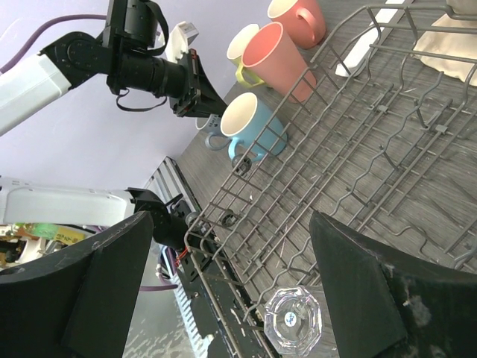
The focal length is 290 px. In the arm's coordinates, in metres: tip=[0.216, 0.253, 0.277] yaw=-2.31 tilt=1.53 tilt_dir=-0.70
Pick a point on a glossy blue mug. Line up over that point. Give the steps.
Glossy blue mug: at (241, 113)
Where the gripper would land: (394, 310)
Error right in the image ≈ -0.130 m
Error up in the image ≈ 0.329 m
Image right, in the arm's axes = (cos(yaw), sin(yaw)) = (cos(-2.31), sin(-2.31)) = (-0.674, -0.739)
Image up, in the arm's axes = (-sin(yaw), cos(yaw)) = (0.739, -0.674)
Move = error right × image right + error up × image up = -0.130 × (-0.674, -0.739) + 0.329 × (0.739, -0.674) = (0.331, -0.126) m
New position = tip + move = (0.216, 0.253) + (0.331, -0.126) = (0.547, 0.127) m
Distance to move = √(0.331² + (-0.126)²) = 0.354 m
Already lined up (within 0.02 m)? 0.354 ≥ 0.02, so no
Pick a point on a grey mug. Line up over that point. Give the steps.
Grey mug: at (209, 124)
Where the gripper would land: (394, 310)
Error right in the image ≈ -0.197 m
Error up in the image ≈ 0.339 m
Image right, in the arm's axes = (cos(yaw), sin(yaw)) = (cos(-2.31), sin(-2.31)) = (-0.674, -0.739)
Image up, in the arm's axes = (-sin(yaw), cos(yaw)) = (0.739, -0.674)
Move = error right × image right + error up × image up = -0.197 × (-0.674, -0.739) + 0.339 × (0.739, -0.674) = (0.383, -0.083) m
New position = tip + move = (0.216, 0.253) + (0.383, -0.083) = (0.599, 0.170) m
Distance to move = √(0.383² + (-0.083)²) = 0.392 m
Already lined up (within 0.02 m)? 0.392 ≥ 0.02, so no
